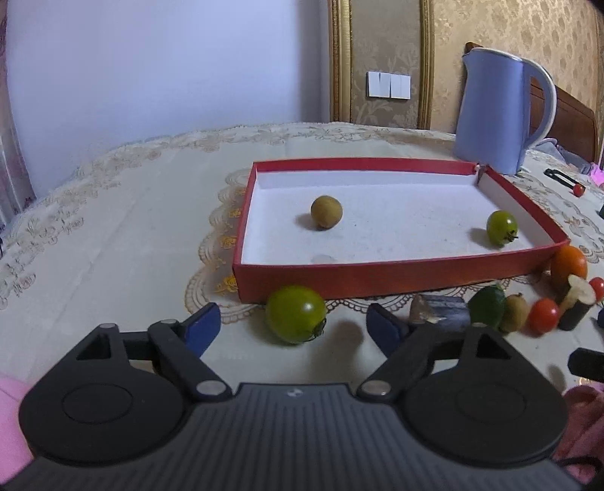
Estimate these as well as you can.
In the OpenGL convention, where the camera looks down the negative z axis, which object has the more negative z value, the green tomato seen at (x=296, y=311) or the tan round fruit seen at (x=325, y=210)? The tan round fruit
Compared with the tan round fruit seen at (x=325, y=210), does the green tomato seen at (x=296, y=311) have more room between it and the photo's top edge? Yes
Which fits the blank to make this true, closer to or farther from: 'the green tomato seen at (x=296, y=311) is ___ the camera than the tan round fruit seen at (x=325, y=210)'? Closer to
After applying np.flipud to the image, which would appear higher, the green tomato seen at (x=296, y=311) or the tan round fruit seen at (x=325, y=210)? The green tomato
